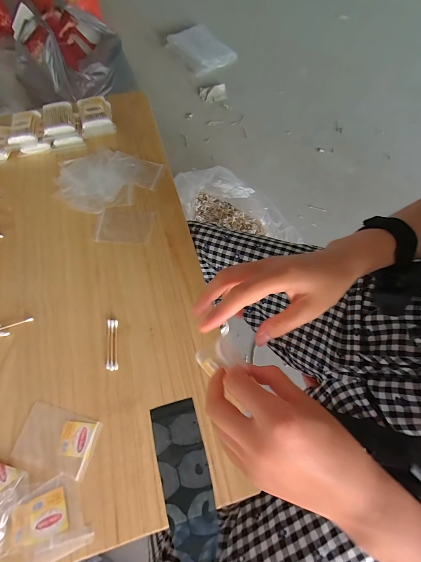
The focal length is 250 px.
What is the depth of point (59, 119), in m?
0.499
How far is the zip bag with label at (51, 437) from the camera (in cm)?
32.5
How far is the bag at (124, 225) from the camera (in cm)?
44.6
